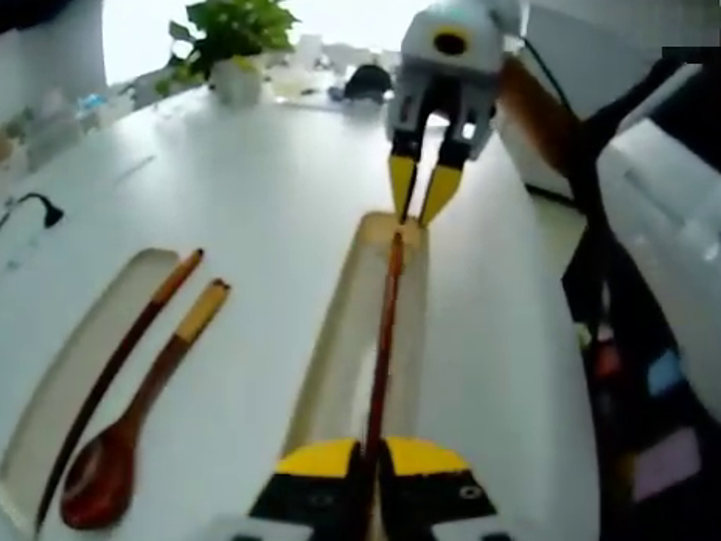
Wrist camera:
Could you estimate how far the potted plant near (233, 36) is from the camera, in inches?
~26.1 inches.
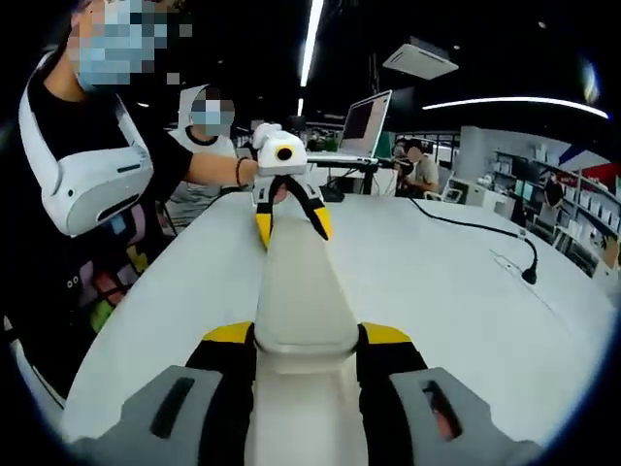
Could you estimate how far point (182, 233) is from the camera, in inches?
~12.6 inches.
